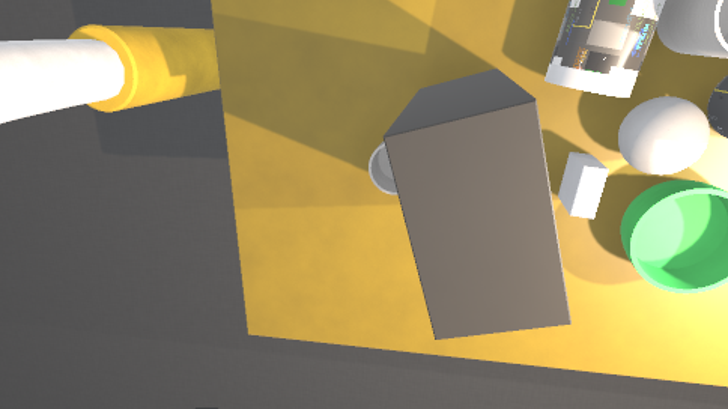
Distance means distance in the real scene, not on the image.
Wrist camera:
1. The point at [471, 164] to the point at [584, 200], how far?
About 234 mm
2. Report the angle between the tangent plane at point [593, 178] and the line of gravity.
About 90 deg
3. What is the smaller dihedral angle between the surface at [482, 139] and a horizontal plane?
About 0 deg
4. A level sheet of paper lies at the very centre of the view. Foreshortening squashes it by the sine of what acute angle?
About 68 deg
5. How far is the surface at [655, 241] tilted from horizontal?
About 0 deg
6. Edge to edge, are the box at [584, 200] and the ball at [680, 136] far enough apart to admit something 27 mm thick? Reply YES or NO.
NO
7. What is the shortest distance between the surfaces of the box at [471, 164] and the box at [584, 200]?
About 39 mm
